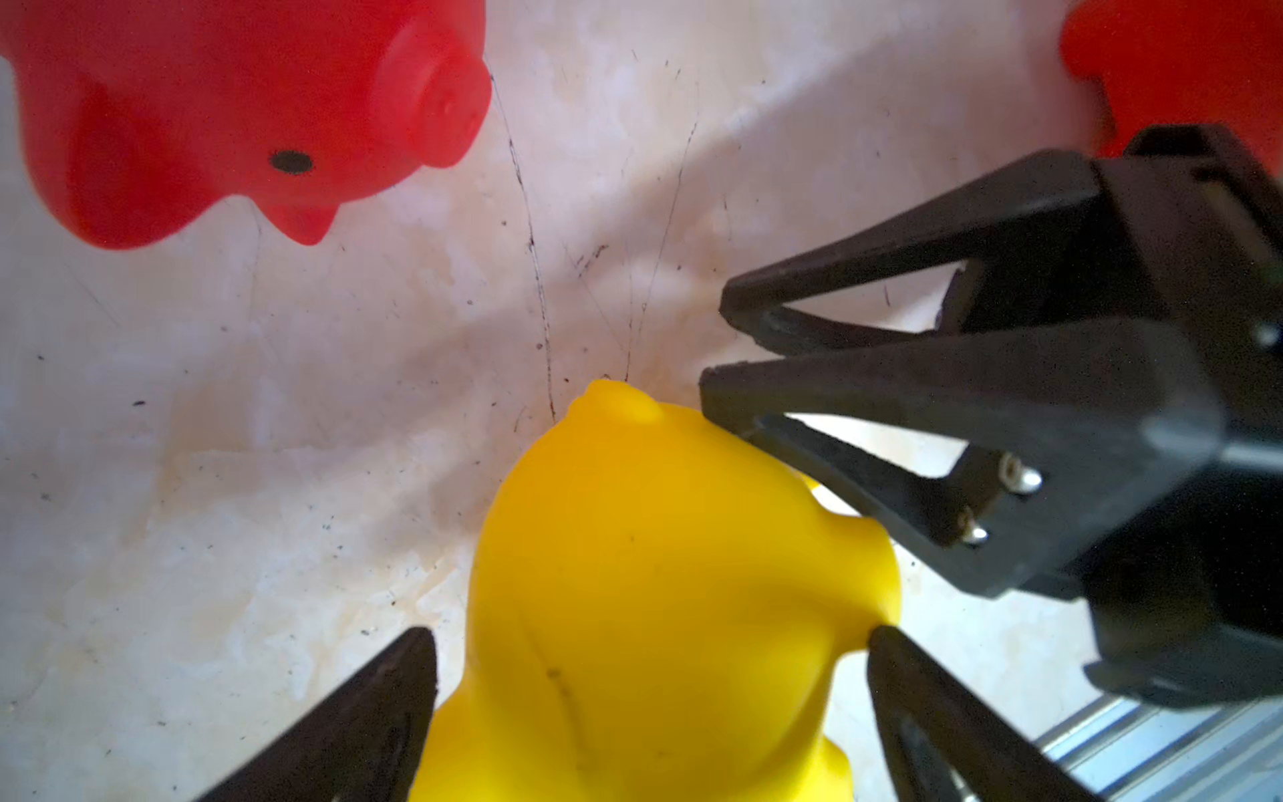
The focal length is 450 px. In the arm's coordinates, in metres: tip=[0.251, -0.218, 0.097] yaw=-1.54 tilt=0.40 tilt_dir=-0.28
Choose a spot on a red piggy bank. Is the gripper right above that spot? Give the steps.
Red piggy bank: pixel (184, 104)
Where the gripper would land: (618, 511)
Offset right in the picture ≈ -0.086 m
Offset up in the picture ≈ 0.102 m
Picture right, in the arm's axes = (cos(yaw), sin(yaw)) = (cos(-1.54), sin(-1.54)) = (0.031, -1.000)
Picture up, in the arm's axes = (-sin(yaw), cos(yaw)) = (1.000, 0.031)
Move = offset right · picture right + offset up · picture up = -0.086 · (0.031, -1.000) + 0.102 · (1.000, 0.031) = (0.099, 0.089) m
Goal = tip + move = (0.251, -0.218) + (0.099, 0.089) = (0.350, -0.129) m
Distance to move = √(0.099² + 0.089²) = 0.133 m
Lined up (within 0.02 m)? 0.133 ≥ 0.02, so no
